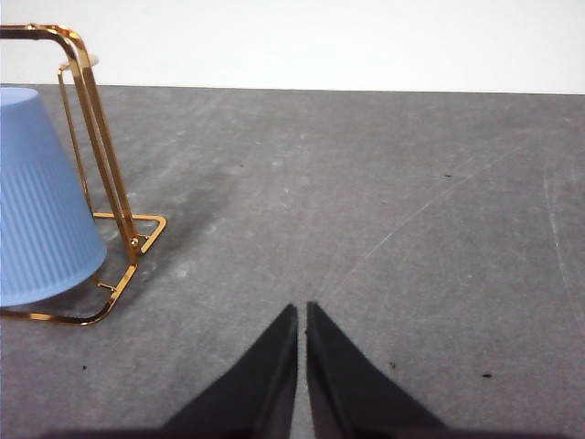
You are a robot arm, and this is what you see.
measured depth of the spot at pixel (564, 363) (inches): 9.6
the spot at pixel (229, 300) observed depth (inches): 11.6
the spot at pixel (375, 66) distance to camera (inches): 26.2
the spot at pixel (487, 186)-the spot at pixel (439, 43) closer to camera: spot at pixel (487, 186)
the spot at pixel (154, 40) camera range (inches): 27.7
